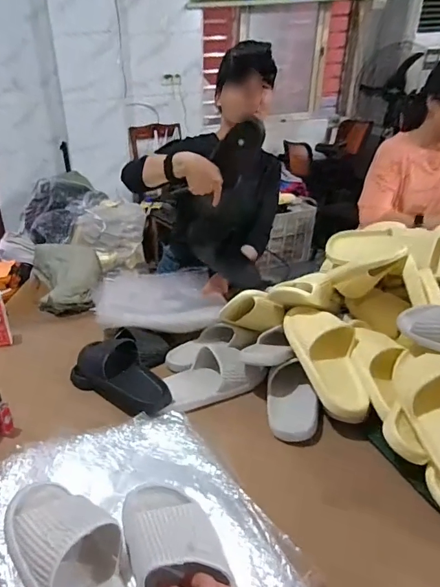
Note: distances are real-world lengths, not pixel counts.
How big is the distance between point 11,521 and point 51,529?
6.2 cm

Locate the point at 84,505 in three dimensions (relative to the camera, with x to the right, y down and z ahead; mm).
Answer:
(-177, 278, 495)

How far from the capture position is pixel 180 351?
100.1cm

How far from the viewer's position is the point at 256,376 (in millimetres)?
911

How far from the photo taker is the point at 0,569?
18.73 inches

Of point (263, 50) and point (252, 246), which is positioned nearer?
point (263, 50)

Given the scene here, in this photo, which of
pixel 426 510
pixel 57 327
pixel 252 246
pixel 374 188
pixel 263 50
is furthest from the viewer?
pixel 374 188

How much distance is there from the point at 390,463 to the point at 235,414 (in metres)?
0.283

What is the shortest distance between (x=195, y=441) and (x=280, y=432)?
17.0 centimetres

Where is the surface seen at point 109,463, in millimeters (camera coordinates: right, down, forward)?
(-183, 281, 638)

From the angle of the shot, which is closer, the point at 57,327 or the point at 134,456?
the point at 134,456

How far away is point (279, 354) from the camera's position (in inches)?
34.92

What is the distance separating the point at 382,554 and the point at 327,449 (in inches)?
7.27

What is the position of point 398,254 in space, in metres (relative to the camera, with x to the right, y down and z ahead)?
(0.335, -0.064, 0.894)

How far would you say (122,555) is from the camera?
48.8 centimetres

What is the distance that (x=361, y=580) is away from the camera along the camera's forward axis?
1.959ft

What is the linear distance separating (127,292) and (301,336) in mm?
612

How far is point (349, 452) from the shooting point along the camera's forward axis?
2.448 ft

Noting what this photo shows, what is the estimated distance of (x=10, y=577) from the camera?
1.520ft

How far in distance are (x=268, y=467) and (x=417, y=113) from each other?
1515mm

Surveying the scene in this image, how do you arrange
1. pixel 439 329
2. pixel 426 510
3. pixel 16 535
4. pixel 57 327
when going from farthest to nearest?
1. pixel 57 327
2. pixel 439 329
3. pixel 426 510
4. pixel 16 535

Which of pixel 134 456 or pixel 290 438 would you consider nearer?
pixel 134 456

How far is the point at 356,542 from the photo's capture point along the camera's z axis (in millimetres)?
639
